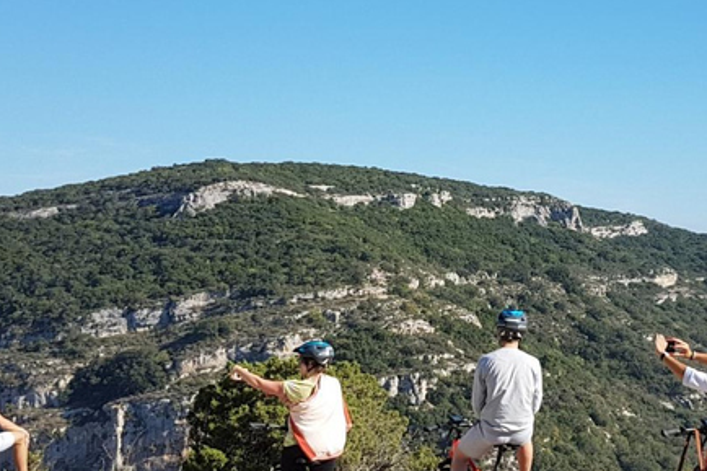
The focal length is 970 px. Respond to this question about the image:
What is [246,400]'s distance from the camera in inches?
494

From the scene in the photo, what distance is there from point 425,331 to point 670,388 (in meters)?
20.7

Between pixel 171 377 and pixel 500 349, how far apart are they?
229 feet

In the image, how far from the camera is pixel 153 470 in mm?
59918

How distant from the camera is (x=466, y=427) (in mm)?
6363

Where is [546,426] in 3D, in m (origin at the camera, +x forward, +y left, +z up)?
(54.16, -10.80, -10.70)

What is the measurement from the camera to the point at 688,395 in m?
75.7

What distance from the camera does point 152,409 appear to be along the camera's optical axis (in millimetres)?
65871

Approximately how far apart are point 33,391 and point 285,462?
233ft

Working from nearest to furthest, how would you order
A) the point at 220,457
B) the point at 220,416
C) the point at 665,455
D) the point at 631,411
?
the point at 220,457 < the point at 220,416 < the point at 665,455 < the point at 631,411

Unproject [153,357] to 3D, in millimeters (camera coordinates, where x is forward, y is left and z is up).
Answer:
(76108, 15751, -9675)

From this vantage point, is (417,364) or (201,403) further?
(417,364)

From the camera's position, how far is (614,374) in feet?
256

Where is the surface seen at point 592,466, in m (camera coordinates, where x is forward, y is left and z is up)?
(51.04, -12.60, -12.24)

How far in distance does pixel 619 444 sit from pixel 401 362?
1617 centimetres

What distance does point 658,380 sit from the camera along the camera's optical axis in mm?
78804

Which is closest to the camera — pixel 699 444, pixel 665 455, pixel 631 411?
pixel 699 444

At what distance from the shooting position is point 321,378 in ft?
21.3

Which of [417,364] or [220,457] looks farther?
[417,364]

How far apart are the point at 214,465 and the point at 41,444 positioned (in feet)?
193

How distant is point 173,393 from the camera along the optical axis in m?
68.1

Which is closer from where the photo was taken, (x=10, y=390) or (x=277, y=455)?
(x=277, y=455)

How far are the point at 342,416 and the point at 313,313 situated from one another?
7117 cm
